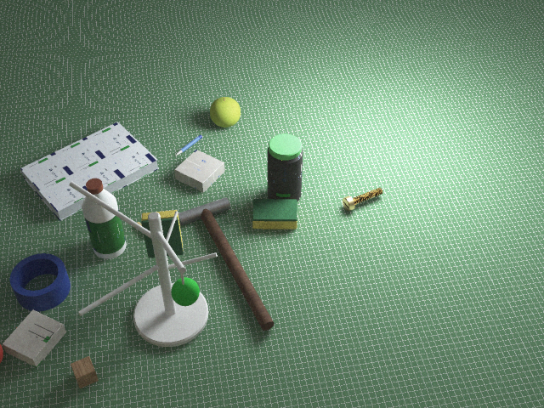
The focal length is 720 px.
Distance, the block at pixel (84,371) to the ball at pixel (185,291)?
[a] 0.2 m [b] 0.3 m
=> b
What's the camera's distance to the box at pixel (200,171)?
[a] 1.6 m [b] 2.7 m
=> a
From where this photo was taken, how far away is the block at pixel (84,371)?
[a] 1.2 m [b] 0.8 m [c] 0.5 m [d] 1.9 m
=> a
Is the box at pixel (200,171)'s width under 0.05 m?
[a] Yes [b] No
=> b
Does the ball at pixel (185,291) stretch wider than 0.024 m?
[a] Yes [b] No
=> a
